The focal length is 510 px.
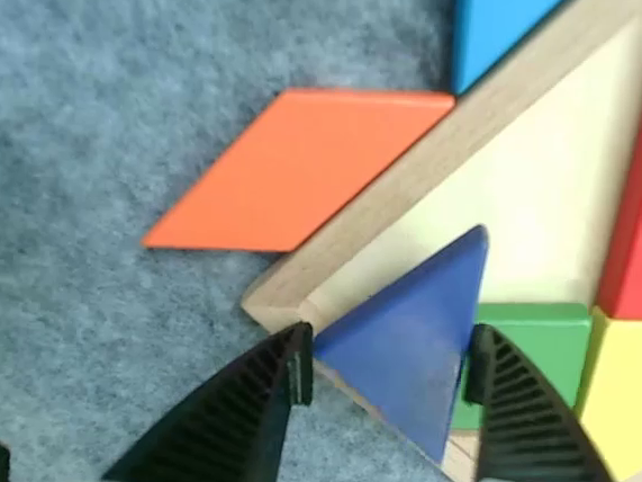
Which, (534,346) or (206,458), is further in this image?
(534,346)

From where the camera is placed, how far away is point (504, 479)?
7.8 cm

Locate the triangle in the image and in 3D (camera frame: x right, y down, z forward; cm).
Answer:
(408,346), at (1.9, 2.3, 11.0)

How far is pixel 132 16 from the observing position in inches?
4.12

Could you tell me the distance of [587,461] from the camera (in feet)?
0.256

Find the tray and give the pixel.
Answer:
(358, 226)

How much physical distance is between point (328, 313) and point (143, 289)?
48mm

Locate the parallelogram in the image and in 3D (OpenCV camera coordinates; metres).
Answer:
(303, 164), at (-0.004, -0.016, 0.105)

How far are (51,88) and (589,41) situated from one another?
10.9cm

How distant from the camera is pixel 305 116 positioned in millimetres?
101

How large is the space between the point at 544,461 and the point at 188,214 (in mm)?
83

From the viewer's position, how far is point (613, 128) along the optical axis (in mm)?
105

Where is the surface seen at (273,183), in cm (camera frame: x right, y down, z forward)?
(-1.0, -1.2, 10.7)

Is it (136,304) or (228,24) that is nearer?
(228,24)

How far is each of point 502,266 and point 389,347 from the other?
0.112 ft

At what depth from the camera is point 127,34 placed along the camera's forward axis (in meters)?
0.106

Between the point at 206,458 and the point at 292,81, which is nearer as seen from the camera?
the point at 206,458

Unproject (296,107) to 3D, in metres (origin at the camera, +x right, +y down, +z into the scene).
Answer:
(-0.005, -0.026, 0.100)

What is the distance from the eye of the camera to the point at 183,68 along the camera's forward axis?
0.108 m

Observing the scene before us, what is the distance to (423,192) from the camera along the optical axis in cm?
10.6
